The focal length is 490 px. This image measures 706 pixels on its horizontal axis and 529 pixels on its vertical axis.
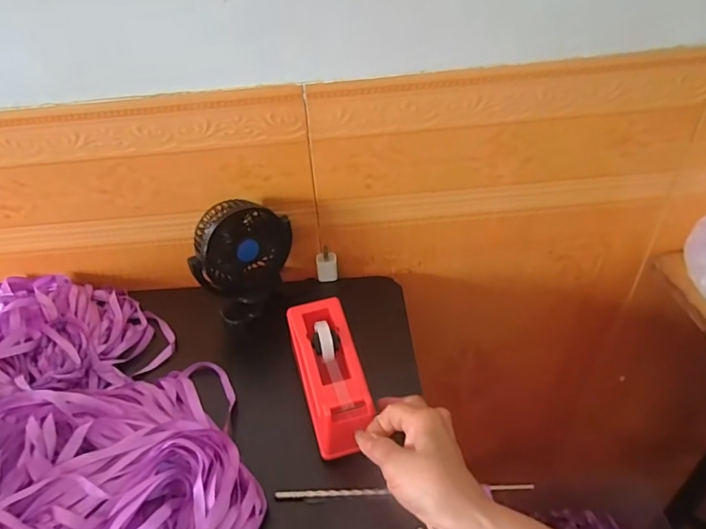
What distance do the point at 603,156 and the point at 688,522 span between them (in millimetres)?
830

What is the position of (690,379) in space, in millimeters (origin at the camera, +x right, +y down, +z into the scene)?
(568, 193, 864)

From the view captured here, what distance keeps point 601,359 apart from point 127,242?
78.9 centimetres

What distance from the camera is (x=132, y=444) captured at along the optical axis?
0.420 meters

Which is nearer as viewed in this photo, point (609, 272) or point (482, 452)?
point (609, 272)

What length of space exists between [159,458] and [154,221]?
0.321m

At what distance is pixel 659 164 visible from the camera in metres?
0.639

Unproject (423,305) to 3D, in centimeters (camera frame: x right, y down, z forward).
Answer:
(10.4, 6.1, 74.1)

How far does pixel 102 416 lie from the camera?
0.446 m

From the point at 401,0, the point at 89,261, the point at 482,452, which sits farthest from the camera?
the point at 482,452

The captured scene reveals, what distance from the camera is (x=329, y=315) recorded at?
0.528 meters

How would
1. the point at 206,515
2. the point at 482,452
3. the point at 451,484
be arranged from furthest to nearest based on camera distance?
the point at 482,452 > the point at 206,515 > the point at 451,484

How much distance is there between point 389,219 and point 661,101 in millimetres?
337

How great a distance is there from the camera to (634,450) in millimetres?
1036

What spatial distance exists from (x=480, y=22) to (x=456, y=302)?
0.384 metres

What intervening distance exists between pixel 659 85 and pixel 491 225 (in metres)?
0.237

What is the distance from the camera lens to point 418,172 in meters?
0.609

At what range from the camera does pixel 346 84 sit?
0.533 m

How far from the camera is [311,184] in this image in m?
0.607

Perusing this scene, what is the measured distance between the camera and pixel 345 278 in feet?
2.232

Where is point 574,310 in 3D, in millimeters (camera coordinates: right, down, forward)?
(346, 72, 795)

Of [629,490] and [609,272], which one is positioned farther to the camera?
[629,490]
